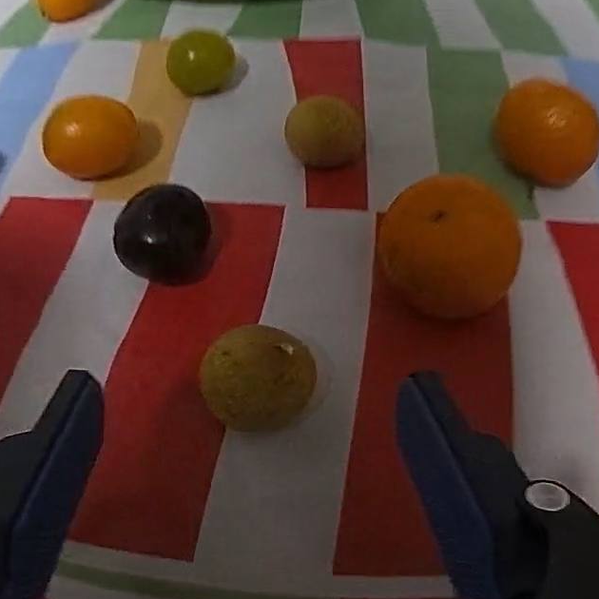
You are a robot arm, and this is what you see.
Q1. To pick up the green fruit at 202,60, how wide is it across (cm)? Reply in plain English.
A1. The estimated width of the green fruit at 202,60 is 2.8cm.

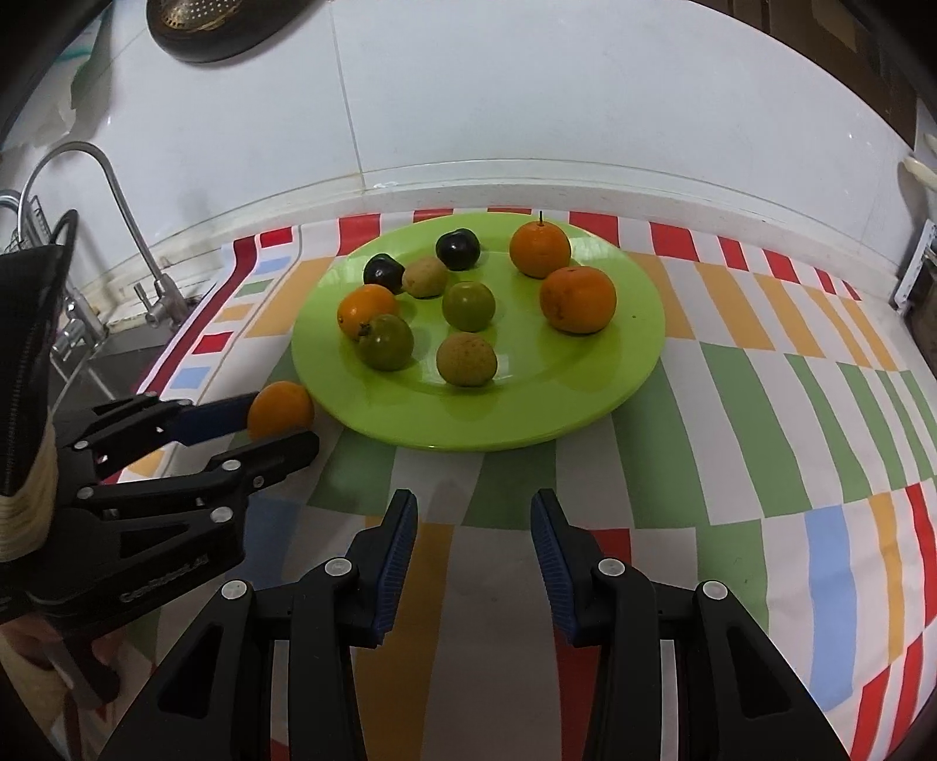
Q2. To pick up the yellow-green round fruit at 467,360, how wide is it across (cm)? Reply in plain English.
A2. The estimated width of the yellow-green round fruit at 467,360 is 2.8cm.

